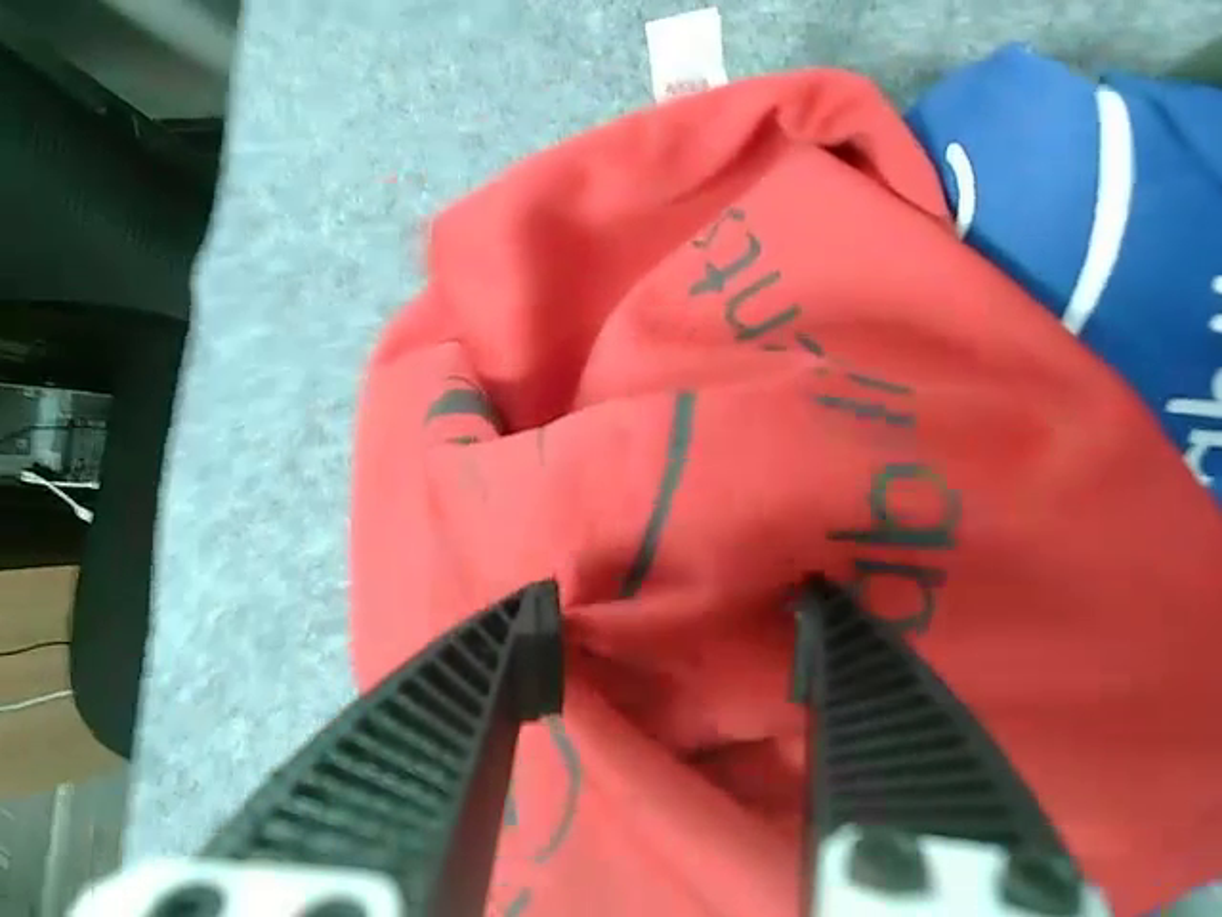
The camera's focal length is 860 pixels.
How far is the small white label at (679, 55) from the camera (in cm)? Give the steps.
Real span: about 2.0 cm
Edge pixels: (650, 62), (722, 46)
Span in pixels = sqrt((722 - 650)^2 + (62 - 46)^2) = 74 px
Distance = focal length * real span / span in pixels = 860 * 2.0 / 74 = 23.2 cm
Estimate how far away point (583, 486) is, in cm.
15.4
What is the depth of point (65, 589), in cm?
122.4
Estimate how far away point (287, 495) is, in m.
0.296
